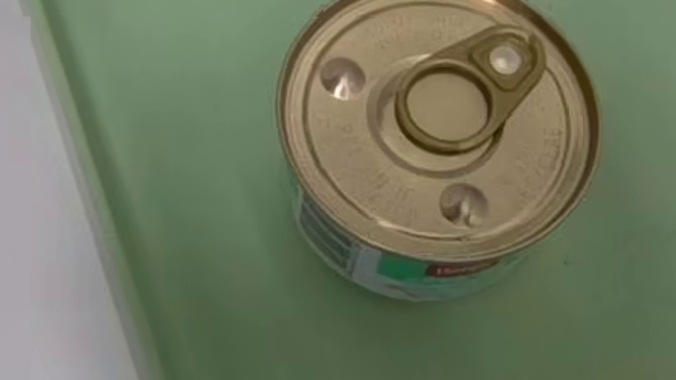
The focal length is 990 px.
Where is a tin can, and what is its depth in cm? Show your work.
Position in the image: (440, 103)
Edges: (288, 160), (597, 109)
Span in pixels = √((597 - 288)² + (160 - 109)²) = 313 px
Physical span ≈ 6.4 cm
Depth = focal length × physical span / span in pixels = 990 × 6.4 / 313 = 20.2 cm
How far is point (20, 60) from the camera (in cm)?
25.7
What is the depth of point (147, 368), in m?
0.211
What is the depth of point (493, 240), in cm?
19.1
